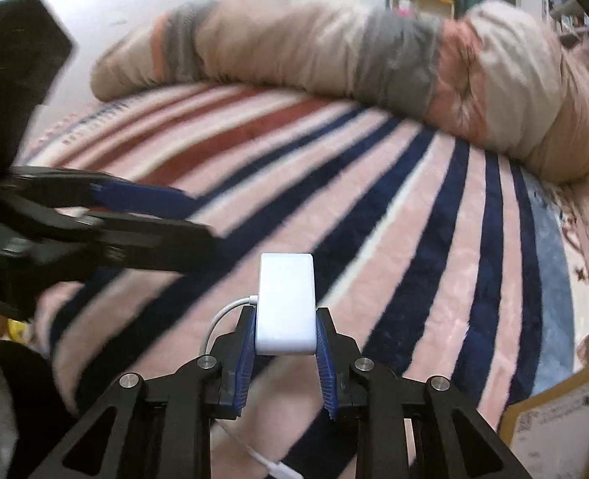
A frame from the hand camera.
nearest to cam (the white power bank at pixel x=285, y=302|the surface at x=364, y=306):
white power bank at pixel x=285, y=302
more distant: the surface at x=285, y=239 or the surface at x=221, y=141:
surface at x=221, y=141
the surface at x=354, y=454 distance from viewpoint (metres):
0.100
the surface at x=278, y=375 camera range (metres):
0.133
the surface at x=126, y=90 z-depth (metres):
0.587
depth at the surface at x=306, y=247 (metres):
0.202
